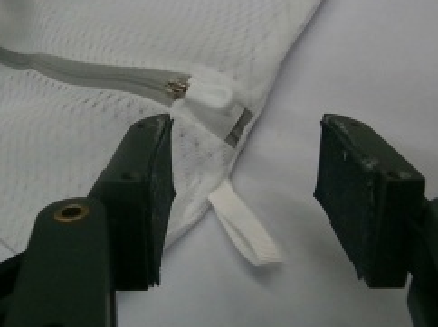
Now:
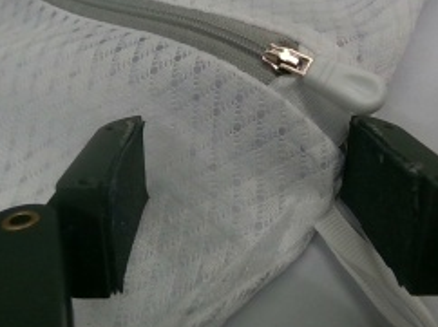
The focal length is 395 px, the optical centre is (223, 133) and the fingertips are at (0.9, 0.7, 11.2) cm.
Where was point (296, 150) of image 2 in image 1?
[192, 147]
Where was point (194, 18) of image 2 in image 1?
[130, 74]
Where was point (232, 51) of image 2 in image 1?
[149, 90]
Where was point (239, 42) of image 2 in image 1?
[152, 83]
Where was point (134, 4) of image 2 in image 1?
[101, 71]
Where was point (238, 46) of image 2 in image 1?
[151, 86]
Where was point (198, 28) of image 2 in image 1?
[131, 79]
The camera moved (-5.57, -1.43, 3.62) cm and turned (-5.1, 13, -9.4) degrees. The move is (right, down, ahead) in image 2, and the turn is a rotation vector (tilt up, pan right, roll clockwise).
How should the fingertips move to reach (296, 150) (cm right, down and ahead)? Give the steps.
Match in image 1: (192, 147)
Lens distortion: small
Corrected for the turn = (192, 147) rotated by (5.1, -13, 9.4) degrees = (100, 99)
Shift in x = 100 - 296 = -196 px
Pixels from centre = 100 - 223 = -123 px
Depth = (focal length · move right - pixels from centre · move ahead) / shift = (395 · (-5.57) - (-123) · 3.62) / (-196) = (-2200.15 - (-445.26)) / (-196) = -1754.89 / (-196) = 9.0 cm
Right of the camera = (x - centre x) · depth / focal length = (296 - 223) · 9.0 / 395 = 1.7 cm
Down from the camera = (y - centre y) · depth / focal length = (150 - 133) · 9.0 / 395 = 0.4 cm
From the fingertips = (right, down, depth) - fingertips = (1.7, 0.4, 9.0) - (0.9, 0.7, 11.2) = (0.8, -0.3, -2.2) cm
Between the fingers? yes
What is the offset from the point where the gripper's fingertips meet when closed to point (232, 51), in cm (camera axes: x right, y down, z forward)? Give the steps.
Match in image 1: (149, 90)
Lens distortion: small
Corrected for the turn = (149, 90) rotated by (5.1, -13, 9.4) degrees = (61, 29)
Shift in x = 61 - 232 = -171 px
Pixels from centre = 61 - 223 = -162 px
Depth = (focal length · move right - pixels from centre · move ahead) / shift = (395 · (-5.57) - (-162) · 3.62) / (-171) = (-2200.15 - (-586.44)) / (-171) = -1613.71 / (-171) = 9.4 cm
Right of the camera = (x - centre x) · depth / focal length = (232 - 223) · 9.4 / 395 = 0.2 cm
Down from the camera = (y - centre y) · depth / focal length = (51 - 133) · 9.4 / 395 = -2.0 cm
From the fingertips = (right, down, depth) - fingertips = (0.2, -2.0, 9.4) - (0.9, 0.7, 11.2) = (-0.7, -2.7, -1.8) cm
Between the fingers? no
